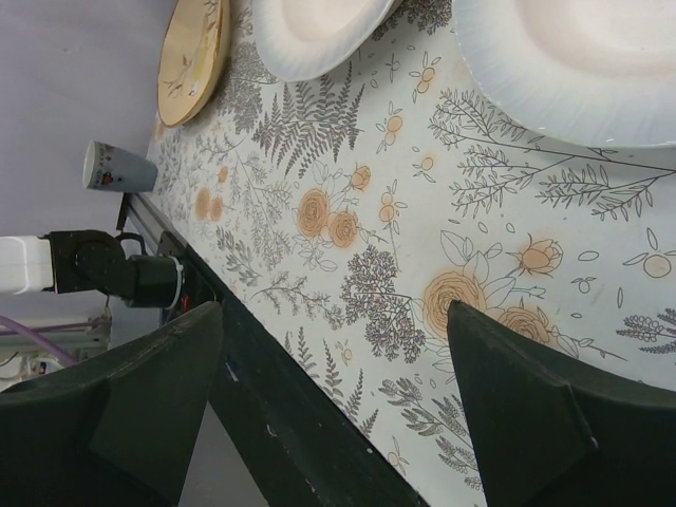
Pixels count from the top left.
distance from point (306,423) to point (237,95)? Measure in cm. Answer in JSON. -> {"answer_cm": 34.6}
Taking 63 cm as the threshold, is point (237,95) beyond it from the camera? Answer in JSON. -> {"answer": false}
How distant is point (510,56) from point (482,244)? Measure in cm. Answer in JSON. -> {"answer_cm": 9.2}
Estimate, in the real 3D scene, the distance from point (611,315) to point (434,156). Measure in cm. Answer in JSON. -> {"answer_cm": 12.9}
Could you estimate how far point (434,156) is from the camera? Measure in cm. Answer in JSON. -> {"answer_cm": 25.3}
